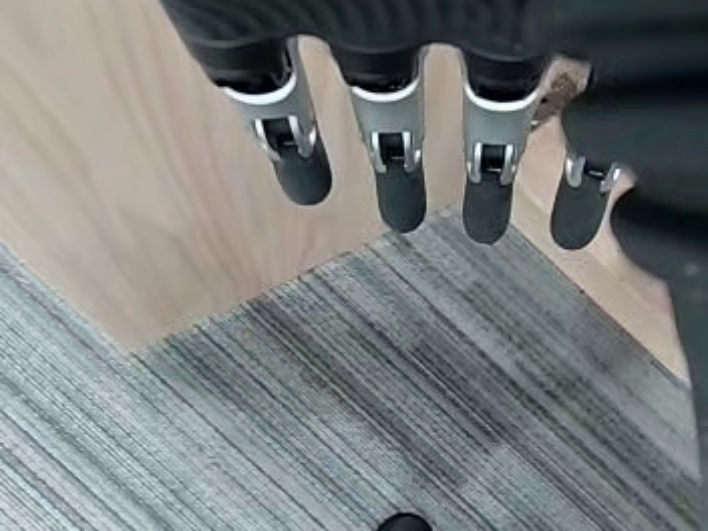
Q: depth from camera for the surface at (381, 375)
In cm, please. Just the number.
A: 65.7
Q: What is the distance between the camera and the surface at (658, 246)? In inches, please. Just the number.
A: 2.7
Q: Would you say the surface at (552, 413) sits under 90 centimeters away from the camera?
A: Yes
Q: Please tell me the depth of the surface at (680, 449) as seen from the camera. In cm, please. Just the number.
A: 65.2
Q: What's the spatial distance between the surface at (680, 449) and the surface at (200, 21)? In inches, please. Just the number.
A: 28.3
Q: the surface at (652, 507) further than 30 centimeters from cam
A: Yes
